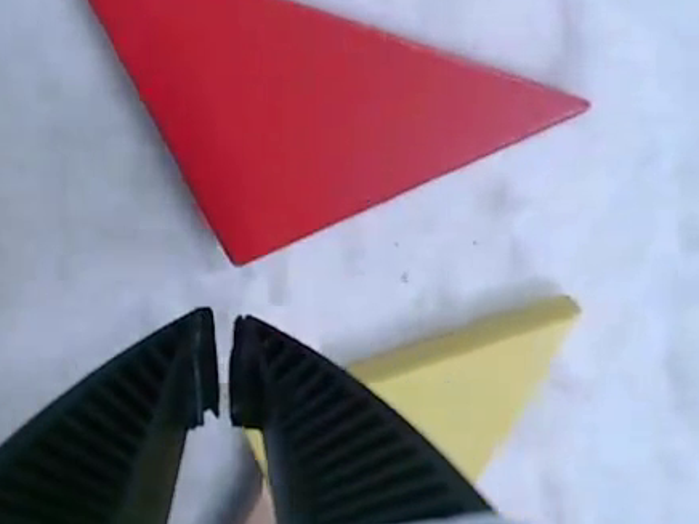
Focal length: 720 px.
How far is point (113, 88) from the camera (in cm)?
13.3
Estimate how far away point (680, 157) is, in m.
0.130
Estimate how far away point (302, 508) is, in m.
0.086
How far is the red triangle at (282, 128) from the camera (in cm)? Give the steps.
Actual size ≈ 4.7 cm
Opposite edges: (236, 265), (322, 10)
Size in the image = √((322 − 236)² + (265 − 10)²) = 269 px
Distance = focal length × actual size ÷ size in the image = 720 × 4.7 ÷ 269 = 12.6 cm
